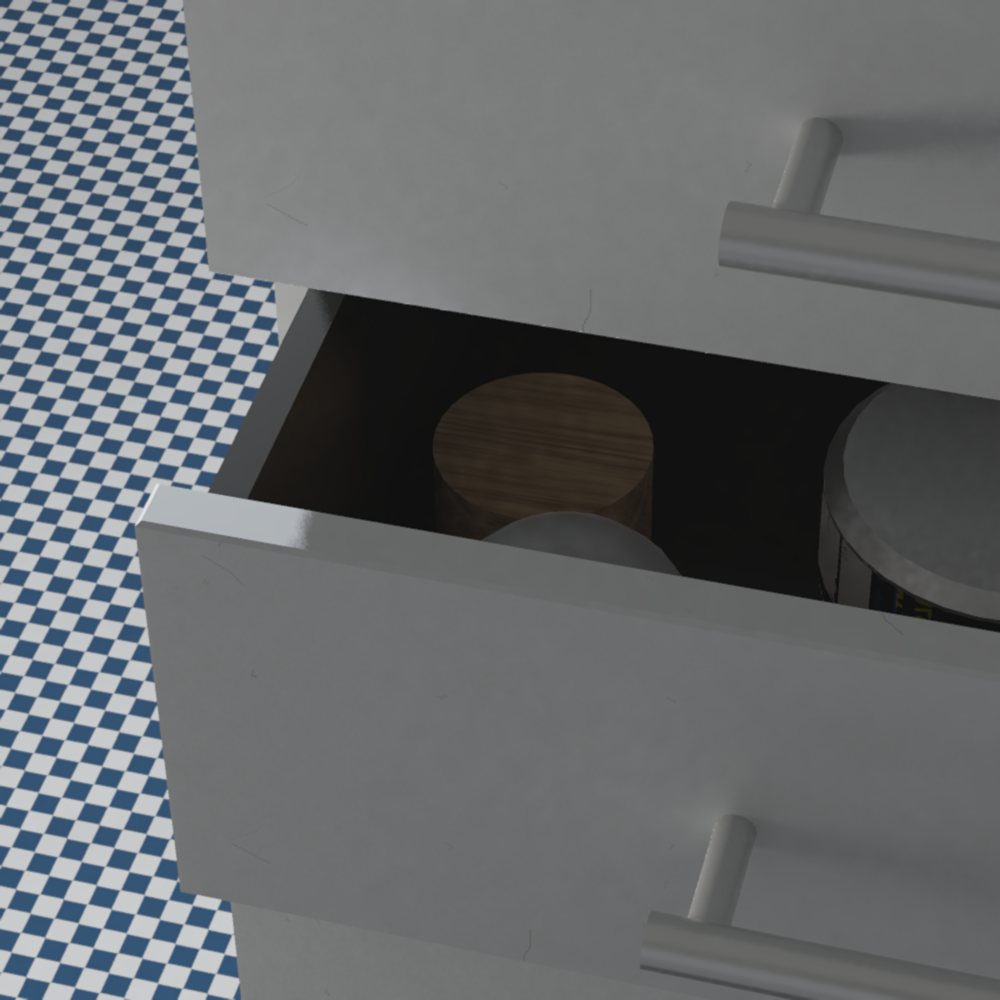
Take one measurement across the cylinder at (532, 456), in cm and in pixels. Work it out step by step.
Physical span ~ 4.8 cm
Edge pixels: (433, 457), (652, 456)
Apparent span = sqrt((652 - 433)**2 + (457 - 456)**2) = 219 px
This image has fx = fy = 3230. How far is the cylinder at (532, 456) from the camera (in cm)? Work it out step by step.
Distance = focal length * physical span / apparent span = 3230 * 4.8 / 219 = 70.8 cm
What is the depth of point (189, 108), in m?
3.054
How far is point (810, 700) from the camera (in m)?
0.574
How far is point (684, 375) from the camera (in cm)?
77.5
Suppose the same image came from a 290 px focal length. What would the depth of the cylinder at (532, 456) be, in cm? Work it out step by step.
Distance = focal length * physical span / apparent span = 290 * 4.8 / 219 = 6.4 cm
